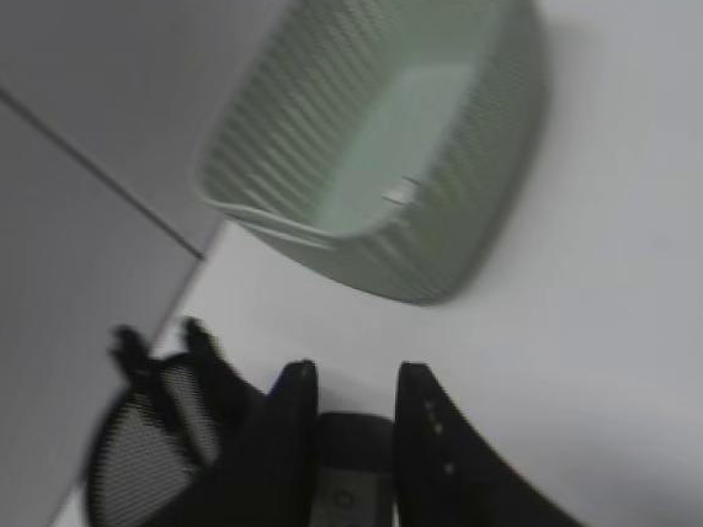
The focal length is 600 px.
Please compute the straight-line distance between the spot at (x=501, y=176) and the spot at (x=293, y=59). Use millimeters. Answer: 166mm
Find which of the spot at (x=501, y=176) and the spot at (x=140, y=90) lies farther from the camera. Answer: the spot at (x=140, y=90)
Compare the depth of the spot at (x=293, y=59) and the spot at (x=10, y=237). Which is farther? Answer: the spot at (x=293, y=59)
